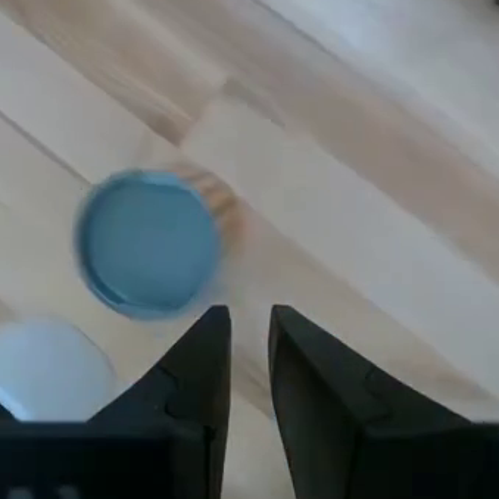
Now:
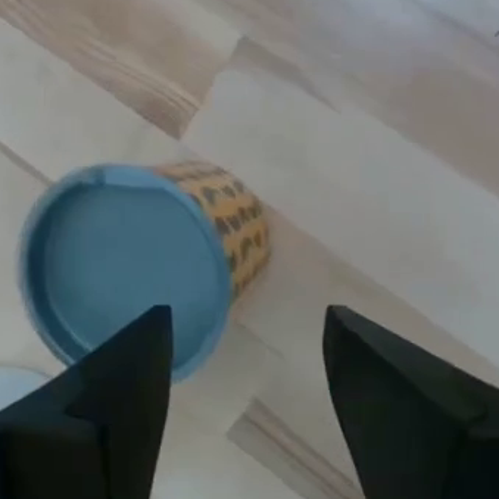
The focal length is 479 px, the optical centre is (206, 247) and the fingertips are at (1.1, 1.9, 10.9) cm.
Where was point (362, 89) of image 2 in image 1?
[312, 124]
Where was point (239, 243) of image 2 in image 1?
[224, 225]
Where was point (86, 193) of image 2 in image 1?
[126, 187]
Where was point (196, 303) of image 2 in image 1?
[197, 265]
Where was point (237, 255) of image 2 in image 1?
[223, 233]
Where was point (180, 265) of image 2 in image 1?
[189, 239]
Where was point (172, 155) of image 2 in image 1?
[174, 159]
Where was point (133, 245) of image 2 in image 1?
[157, 224]
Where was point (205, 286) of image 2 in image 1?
[204, 255]
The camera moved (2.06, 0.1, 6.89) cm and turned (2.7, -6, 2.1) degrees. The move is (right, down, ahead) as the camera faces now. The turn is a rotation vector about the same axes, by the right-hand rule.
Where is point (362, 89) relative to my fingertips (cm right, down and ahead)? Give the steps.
In image 1: (312, 124)
Lens distortion: small
With the camera's turn undone = (312, 124) rotated by (-2.7, 6, -2.1) degrees = (360, 140)
Disparity in y = 140 - 89 = 51 px
Pixels from centre = 140 - 247 = -107 px
Depth = (focal length × move down - pixels from centre × move ahead) / disparity = (479 × 0.1 - (-107) × 6.89) / 51 = (47.9 - (-737.23)) / 51 = 785.13 / 51 = 15.4 cm
Right of the camera = (x - centre x) × depth / focal length = (362 - 206) × 15.4 / 479 = 5.0 cm
Down from the camera = (y - centre y) × depth / focal length = (89 - 247) × 15.4 / 479 = -5.1 cm
From the fingertips = (right, down, depth) - fingertips = (5.0, -5.1, 15.4) - (1.1, 1.9, 10.9) = (3.9, -7.0, 4.5) cm
Would the fingertips close on that exact spot? no
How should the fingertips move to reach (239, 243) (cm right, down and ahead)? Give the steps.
In image 1: (224, 225)
Lens distortion: small
With the camera's turn undone = (224, 225) rotated by (-2.7, 6, -2.1) degrees = (274, 246)
Disparity in x = 274 - 239 = 35 px
Pixels from centre = 274 - 206 = 68 px
Depth = (focal length × move right - pixels from centre × move ahead) / disparity = (479 × 2.06 - 68 × 6.89) / 35 = (986.74 - 468.52) / 35 = 518.22 / 35 = 14.8 cm
Right of the camera = (x - centre x) × depth / focal length = (239 - 206) × 14.8 / 479 = 1.0 cm
Down from the camera = (y - centre y) × depth / focal length = (243 - 247) × 14.8 / 479 = -0.1 cm
From the fingertips = (right, down, depth) - fingertips = (1.0, -0.1, 14.8) - (1.1, 1.9, 10.9) = (-0.1, -2.0, 3.9) cm
Would the fingertips close on that exact spot? no
